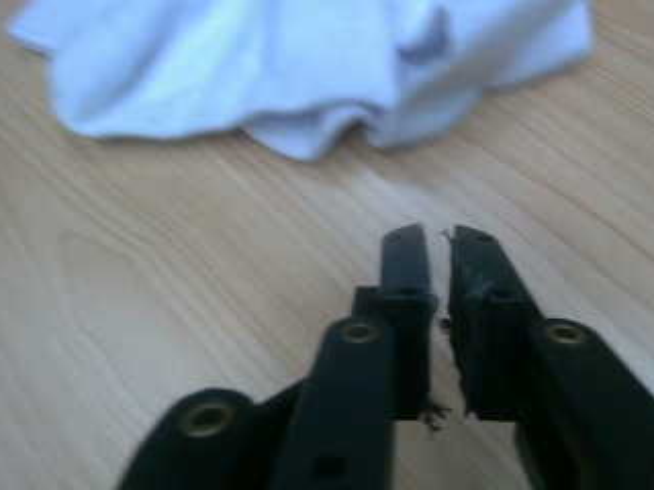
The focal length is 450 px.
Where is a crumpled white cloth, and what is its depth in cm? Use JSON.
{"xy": [307, 70], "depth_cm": 15.1}
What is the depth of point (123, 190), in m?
0.150
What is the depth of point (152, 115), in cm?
15.7
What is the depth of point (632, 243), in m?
0.146
